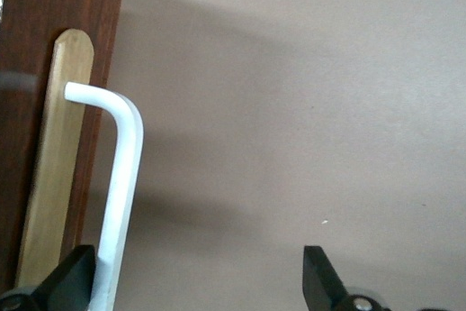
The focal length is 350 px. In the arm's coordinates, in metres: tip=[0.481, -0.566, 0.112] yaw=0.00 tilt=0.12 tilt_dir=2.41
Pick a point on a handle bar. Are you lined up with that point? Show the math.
Handle bar: at (122, 200)
Where the gripper would land: (223, 205)
Gap right in the picture: about -0.026 m
Gap up in the picture: about 0.036 m
Picture right, in the arm's axes = (cos(yaw), sin(yaw)) = (cos(0.00), sin(0.00)) = (1.000, 0.000)
Picture up, in the arm's axes = (-sin(yaw), cos(yaw)) = (0.000, 1.000)
Move = gap right * picture right + gap up * picture up = -0.026 * (1.000, 0.000) + 0.036 * (0.000, 1.000) = (-0.026, 0.036) m
Goal = tip + move = (0.481, -0.566) + (-0.026, 0.036) = (0.455, -0.530) m
Distance to move = sqrt((-0.026)^2 + 0.036^2) = 0.044 m
Lined up (within 0.02 m)? 0.044 >= 0.02, so no
